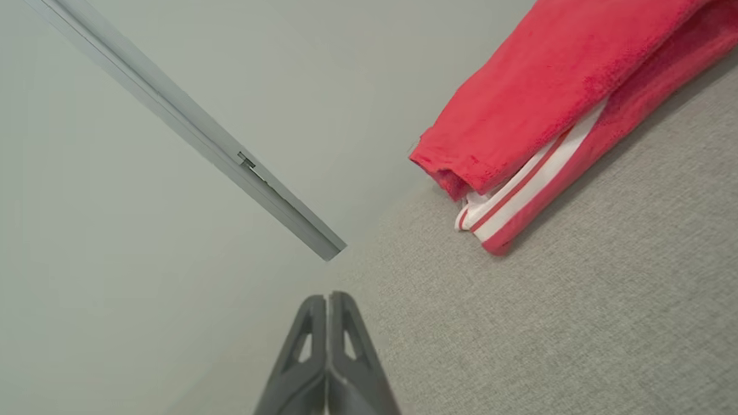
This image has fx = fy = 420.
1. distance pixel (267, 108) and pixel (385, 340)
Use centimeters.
51.0
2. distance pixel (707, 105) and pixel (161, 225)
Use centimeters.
75.2
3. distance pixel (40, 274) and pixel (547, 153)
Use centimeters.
90.8
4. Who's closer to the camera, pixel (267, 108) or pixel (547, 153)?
pixel (547, 153)
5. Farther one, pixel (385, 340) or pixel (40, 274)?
pixel (40, 274)
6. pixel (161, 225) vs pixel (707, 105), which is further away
pixel (161, 225)
